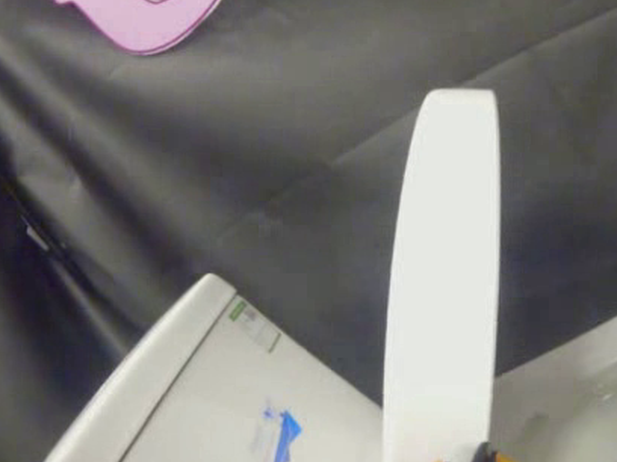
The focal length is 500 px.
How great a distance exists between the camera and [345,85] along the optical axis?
419 millimetres

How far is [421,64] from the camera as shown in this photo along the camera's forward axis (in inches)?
15.43

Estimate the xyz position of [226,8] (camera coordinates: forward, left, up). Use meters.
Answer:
(0.418, 0.092, 0.234)

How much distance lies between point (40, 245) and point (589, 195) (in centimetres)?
60.1

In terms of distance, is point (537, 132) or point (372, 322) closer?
point (537, 132)

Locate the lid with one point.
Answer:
(443,278)

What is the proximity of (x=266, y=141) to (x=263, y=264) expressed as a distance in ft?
0.48

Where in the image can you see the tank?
(195, 428)

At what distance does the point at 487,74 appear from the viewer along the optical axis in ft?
1.24

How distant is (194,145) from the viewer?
19.01 inches

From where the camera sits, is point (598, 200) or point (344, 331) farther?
point (344, 331)

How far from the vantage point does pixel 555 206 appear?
40.8 centimetres

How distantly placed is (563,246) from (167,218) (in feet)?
1.32

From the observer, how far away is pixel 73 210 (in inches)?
20.92

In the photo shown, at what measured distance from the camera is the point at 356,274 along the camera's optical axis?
50.1 centimetres

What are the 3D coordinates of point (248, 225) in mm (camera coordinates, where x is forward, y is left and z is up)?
(503, 61, 7)

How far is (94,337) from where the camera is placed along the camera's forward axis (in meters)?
0.53

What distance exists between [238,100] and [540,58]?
271 mm

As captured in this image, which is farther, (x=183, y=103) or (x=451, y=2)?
(x=183, y=103)
